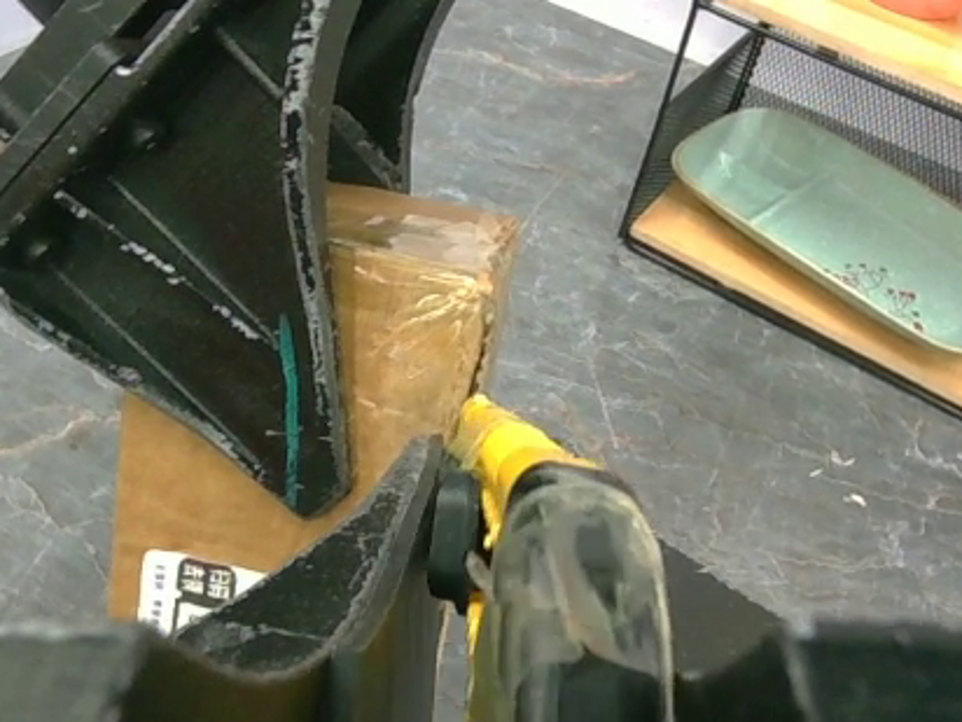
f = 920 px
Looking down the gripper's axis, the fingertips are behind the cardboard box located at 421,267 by 4.2 cm.
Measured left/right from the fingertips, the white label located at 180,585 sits 6.9 cm left.
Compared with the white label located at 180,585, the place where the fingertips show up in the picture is higher.
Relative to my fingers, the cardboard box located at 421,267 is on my left.
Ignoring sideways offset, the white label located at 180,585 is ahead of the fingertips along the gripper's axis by 0.5 cm.
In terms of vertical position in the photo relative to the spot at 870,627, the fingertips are further up.
